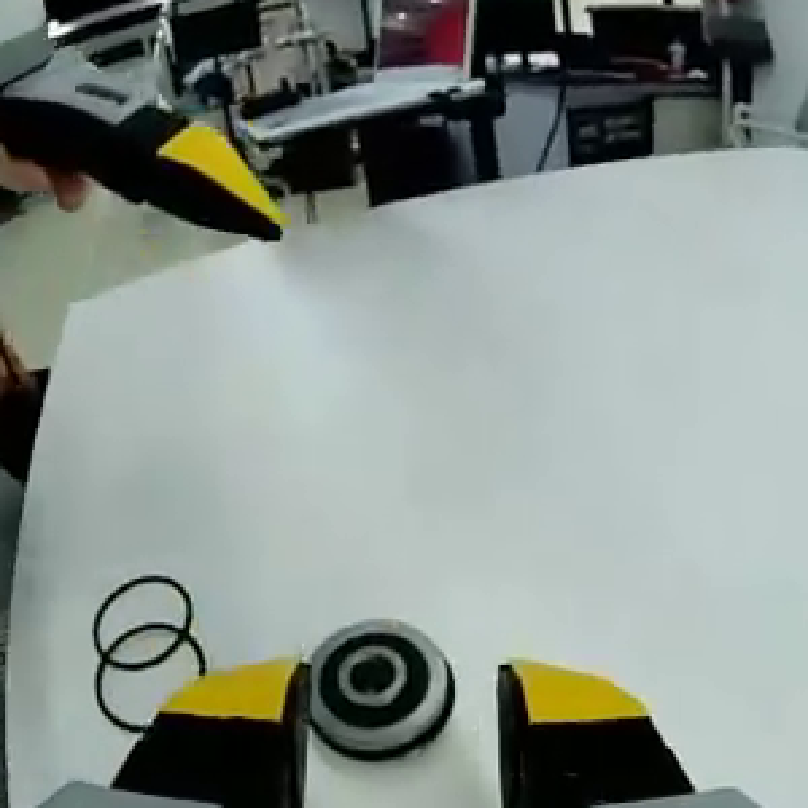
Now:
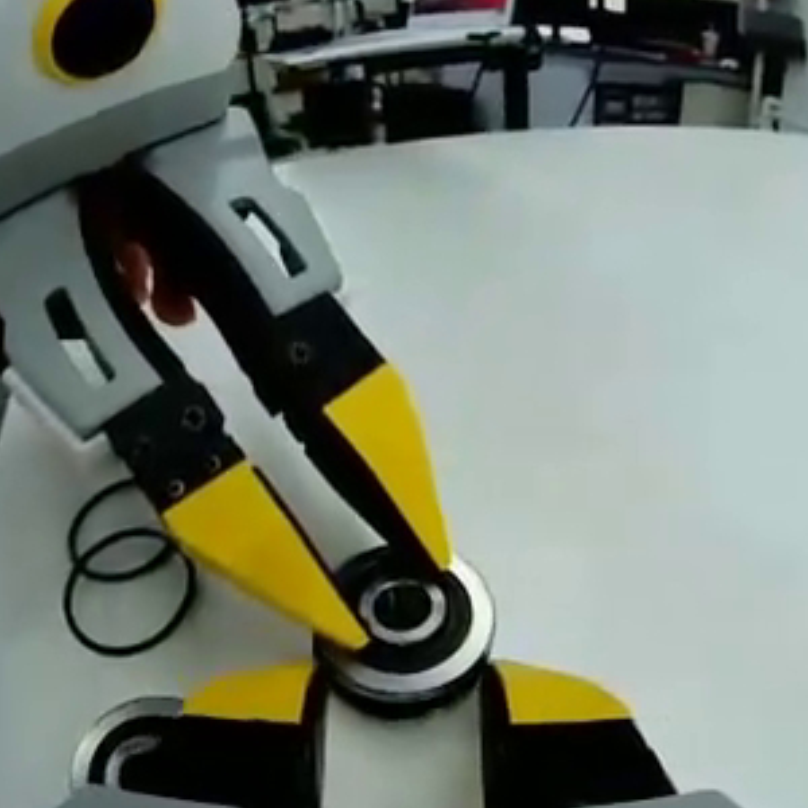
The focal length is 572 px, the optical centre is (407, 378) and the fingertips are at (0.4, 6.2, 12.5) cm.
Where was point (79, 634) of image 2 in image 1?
[110, 715]
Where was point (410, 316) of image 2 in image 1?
[395, 375]
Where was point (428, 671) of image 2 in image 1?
[396, 724]
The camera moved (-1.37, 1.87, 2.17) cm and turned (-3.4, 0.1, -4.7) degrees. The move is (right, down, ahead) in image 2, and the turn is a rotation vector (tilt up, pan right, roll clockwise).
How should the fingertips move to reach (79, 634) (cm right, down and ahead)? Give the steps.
In image 1: (110, 715)
Lens distortion: too large to triangulate
Estimated depth ~ 13.3 cm
Right of the camera ~ -9.4 cm
Down from the camera ~ 7.3 cm
From the fingertips = (right, down, depth) - fingertips = (-9.4, 7.3, 13.3) - (0.4, 6.2, 12.5) = (-9.8, 1.1, 0.8) cm
Would the fingertips close on that exact spot? no
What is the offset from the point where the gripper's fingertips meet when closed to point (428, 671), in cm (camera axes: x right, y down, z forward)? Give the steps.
In image 1: (396, 724)
Lens distortion: too large to triangulate
Estimated depth ~ 11.2 cm
Right of the camera ~ 0.5 cm
Down from the camera ~ 6.3 cm
From the fingertips = (right, down, depth) - fingertips = (0.5, 6.3, 11.2) - (0.4, 6.2, 12.5) = (0.1, 0.1, -1.3) cm
Would the fingertips close on that exact spot? yes
